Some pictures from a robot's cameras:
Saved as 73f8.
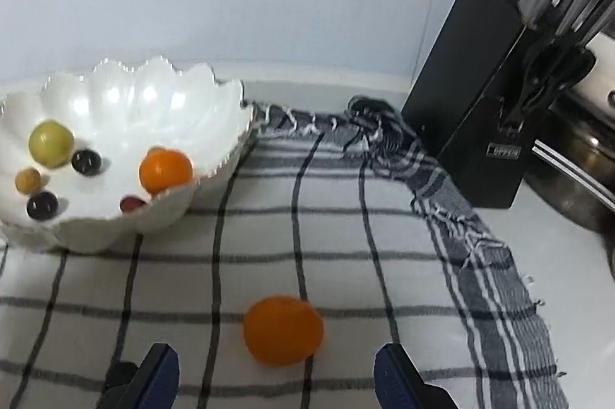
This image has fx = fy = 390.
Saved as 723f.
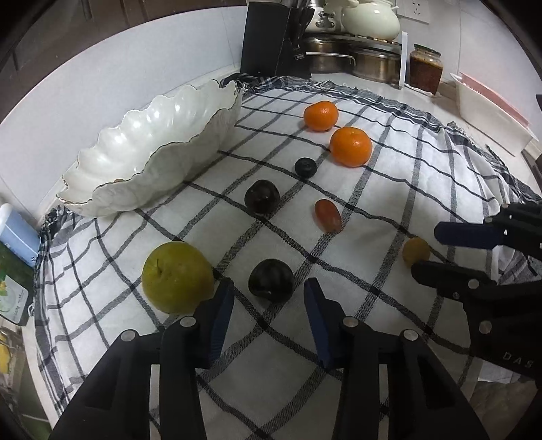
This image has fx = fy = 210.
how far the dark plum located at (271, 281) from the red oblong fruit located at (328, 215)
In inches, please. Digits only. 2.6
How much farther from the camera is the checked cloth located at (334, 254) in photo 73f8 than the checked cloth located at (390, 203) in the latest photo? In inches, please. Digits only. 5.5
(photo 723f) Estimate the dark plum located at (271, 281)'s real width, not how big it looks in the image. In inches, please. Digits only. 1.1
